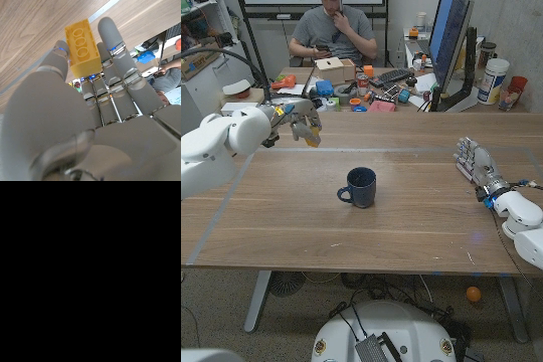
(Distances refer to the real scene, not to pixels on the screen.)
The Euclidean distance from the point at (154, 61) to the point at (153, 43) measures 0.235 m.
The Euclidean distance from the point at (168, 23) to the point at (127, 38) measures 0.151 m.
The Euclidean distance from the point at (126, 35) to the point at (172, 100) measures 1.654 m.
